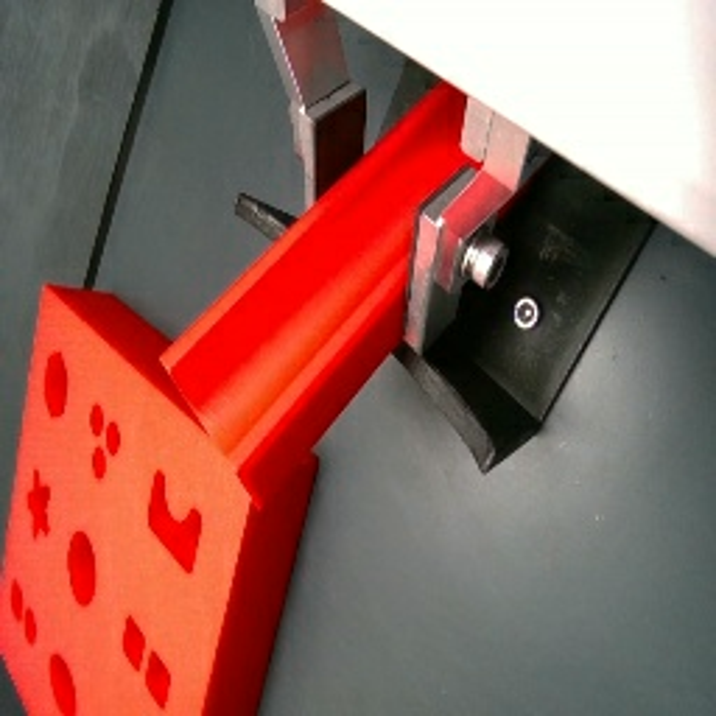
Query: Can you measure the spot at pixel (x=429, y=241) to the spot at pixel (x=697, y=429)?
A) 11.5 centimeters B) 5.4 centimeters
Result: A)
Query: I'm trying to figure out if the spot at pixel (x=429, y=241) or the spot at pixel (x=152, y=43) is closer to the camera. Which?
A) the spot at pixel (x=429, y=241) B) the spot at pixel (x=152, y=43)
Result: A)
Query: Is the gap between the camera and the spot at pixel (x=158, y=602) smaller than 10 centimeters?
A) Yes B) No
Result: B)
